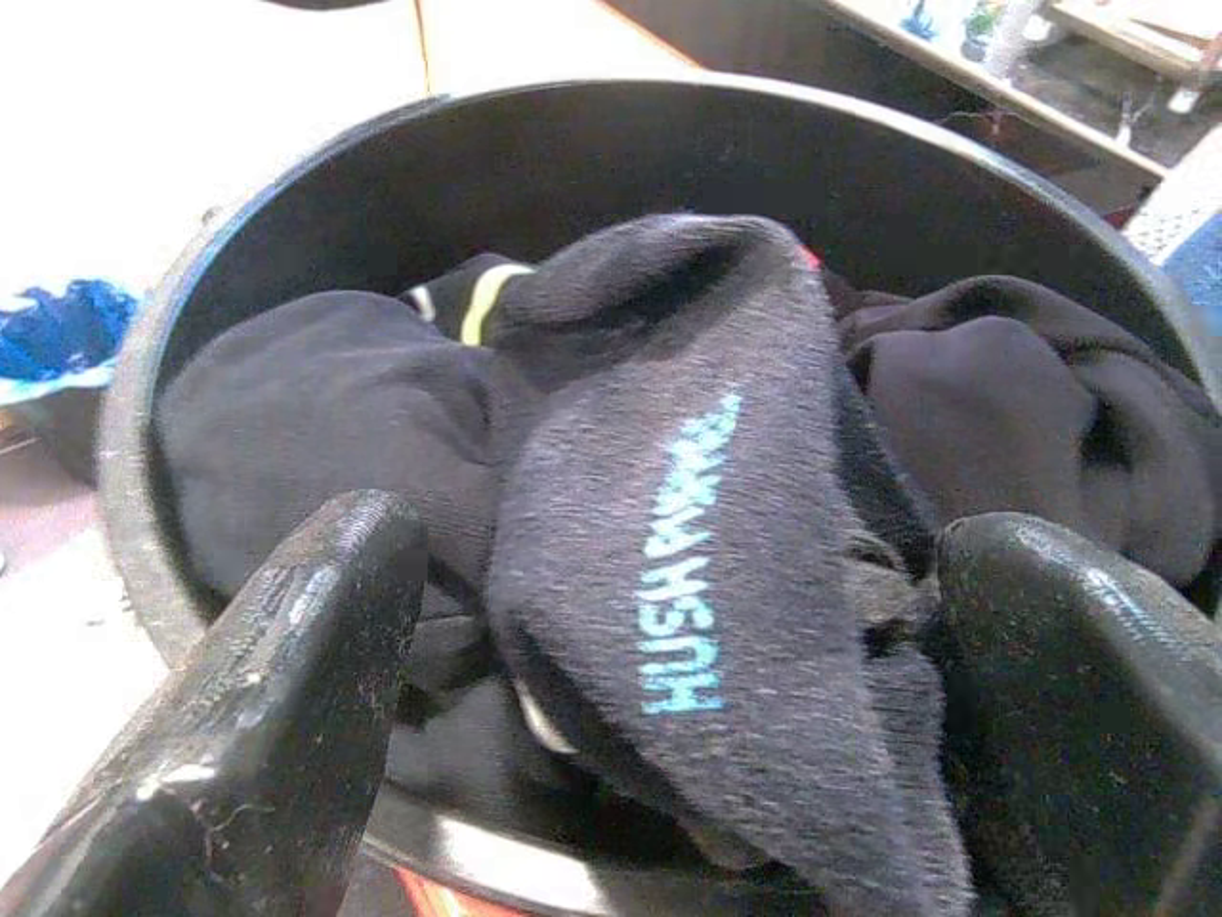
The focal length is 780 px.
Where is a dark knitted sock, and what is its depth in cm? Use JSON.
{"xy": [676, 619], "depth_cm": 9.2}
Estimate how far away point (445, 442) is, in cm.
14.7
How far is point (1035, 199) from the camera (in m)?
0.270
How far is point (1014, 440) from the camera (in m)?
0.171
